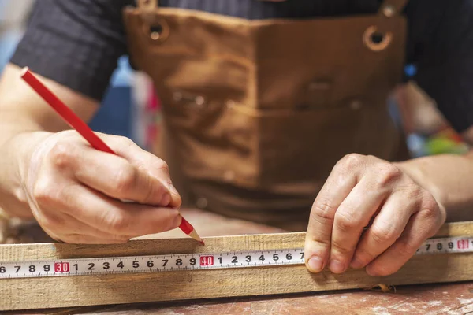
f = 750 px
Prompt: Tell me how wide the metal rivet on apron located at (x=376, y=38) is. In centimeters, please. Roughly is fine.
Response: 3 centimeters.

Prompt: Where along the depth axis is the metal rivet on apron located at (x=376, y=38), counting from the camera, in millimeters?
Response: 778 millimeters.

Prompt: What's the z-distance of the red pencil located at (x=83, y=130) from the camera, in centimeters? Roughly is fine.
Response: 49 centimeters.

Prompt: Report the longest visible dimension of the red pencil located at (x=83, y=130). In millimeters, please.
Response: 163 millimeters.

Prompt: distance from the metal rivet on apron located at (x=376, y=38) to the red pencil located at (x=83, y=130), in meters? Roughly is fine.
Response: 0.39 meters.

